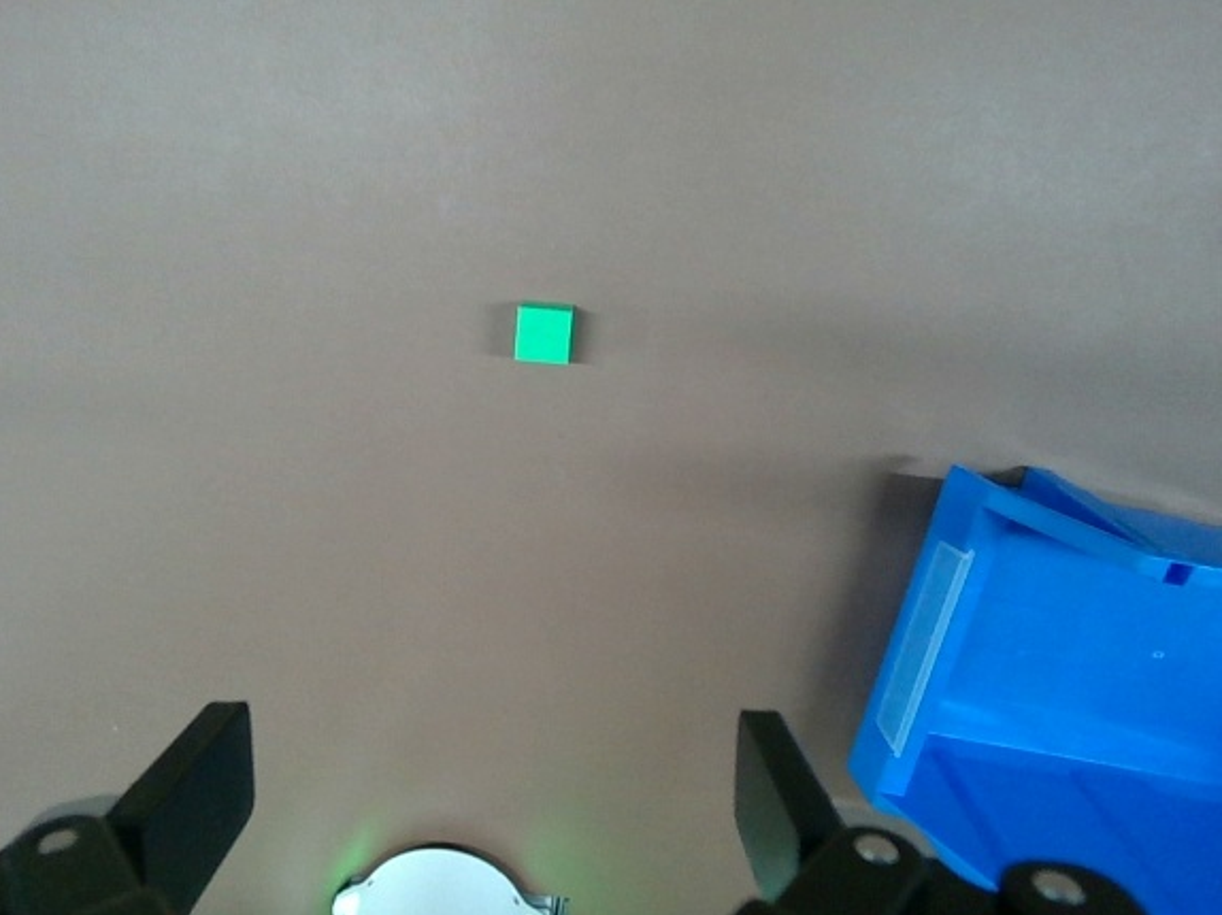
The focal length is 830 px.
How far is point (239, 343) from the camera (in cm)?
58.2
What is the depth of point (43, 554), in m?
0.638
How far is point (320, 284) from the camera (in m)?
0.566
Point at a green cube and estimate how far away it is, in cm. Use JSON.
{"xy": [543, 324], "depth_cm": 53.6}
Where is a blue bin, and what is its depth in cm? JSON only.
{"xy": [1044, 718], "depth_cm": 62.1}
